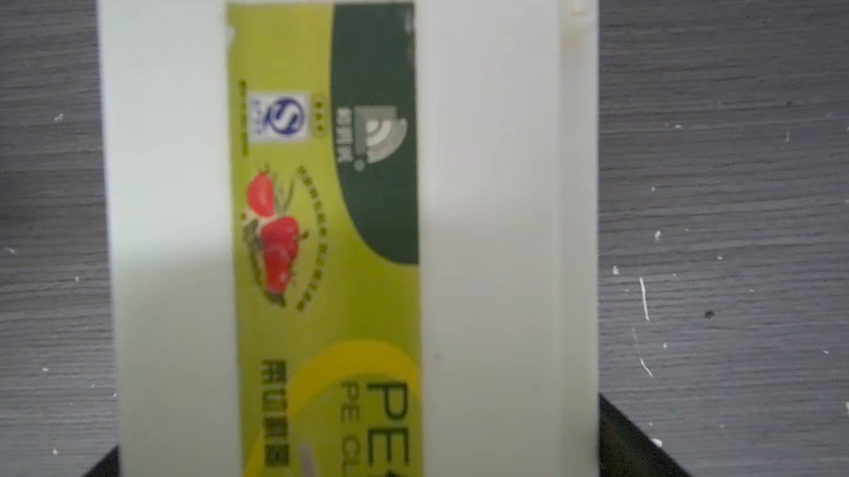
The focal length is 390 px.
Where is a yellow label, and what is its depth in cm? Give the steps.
Position in the image: (322, 71)
Edge pixels: (235, 266), (417, 263)
Span in the image = √((417 - 235)² + (266 - 263)²) = 182 px
True span ≈ 2.8 cm
Depth = focal length × true span / span in the image = 390 × 2.8 / 182 = 6.0 cm
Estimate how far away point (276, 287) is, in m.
0.06
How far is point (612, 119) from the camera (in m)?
0.15
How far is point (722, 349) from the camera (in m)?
0.15
